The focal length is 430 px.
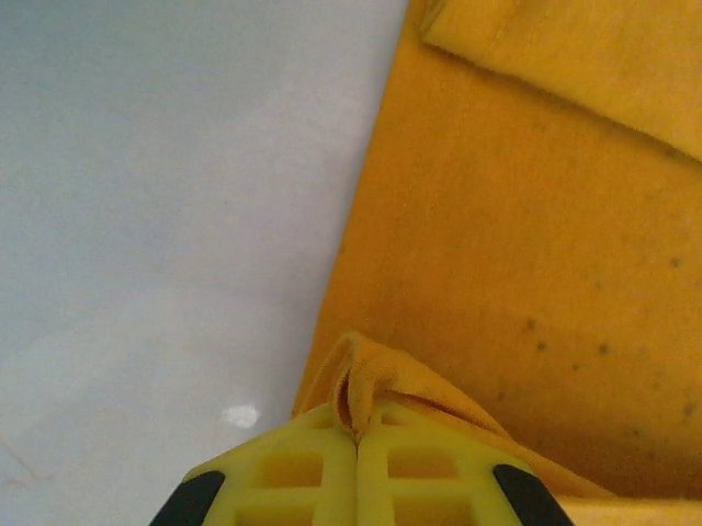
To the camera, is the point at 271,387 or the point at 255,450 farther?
the point at 271,387

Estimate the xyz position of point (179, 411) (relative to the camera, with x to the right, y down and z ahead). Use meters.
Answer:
(-0.052, 0.045, 0.128)

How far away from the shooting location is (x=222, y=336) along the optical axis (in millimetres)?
123

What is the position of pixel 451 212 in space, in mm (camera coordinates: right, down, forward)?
(25, -13, 110)

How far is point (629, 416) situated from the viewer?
11.8 cm

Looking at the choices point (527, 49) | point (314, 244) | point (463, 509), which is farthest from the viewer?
point (314, 244)

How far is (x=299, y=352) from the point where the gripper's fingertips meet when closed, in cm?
3.4

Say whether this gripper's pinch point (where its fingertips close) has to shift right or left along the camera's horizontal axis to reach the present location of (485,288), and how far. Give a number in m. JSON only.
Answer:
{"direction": "right", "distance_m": 0.033}

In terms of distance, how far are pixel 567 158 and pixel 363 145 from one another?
51 mm

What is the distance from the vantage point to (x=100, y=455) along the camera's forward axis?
5.24 inches

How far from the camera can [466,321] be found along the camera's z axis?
0.115 meters

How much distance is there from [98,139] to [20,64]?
27 millimetres

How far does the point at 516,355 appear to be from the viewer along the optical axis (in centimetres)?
11.6

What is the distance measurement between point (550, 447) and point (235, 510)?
0.099 meters

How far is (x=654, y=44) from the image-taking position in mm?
94

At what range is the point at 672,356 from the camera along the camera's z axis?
11.4cm

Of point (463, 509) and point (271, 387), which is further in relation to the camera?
point (271, 387)

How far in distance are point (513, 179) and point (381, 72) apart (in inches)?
1.67

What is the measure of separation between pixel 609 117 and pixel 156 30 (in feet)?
0.374

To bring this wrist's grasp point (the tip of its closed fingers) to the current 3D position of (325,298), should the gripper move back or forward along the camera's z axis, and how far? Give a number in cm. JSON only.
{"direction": "forward", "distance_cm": 2.4}

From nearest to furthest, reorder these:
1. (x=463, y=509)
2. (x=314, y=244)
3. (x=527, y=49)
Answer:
(x=463, y=509)
(x=527, y=49)
(x=314, y=244)

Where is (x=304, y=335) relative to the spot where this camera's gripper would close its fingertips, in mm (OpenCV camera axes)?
(-15, -14, 28)

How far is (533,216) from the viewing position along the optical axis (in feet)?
0.357

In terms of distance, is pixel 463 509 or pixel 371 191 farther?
pixel 371 191

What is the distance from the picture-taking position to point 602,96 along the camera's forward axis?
3.88 inches

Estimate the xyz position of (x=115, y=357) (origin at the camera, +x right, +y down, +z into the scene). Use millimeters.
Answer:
(-70, 28, 126)
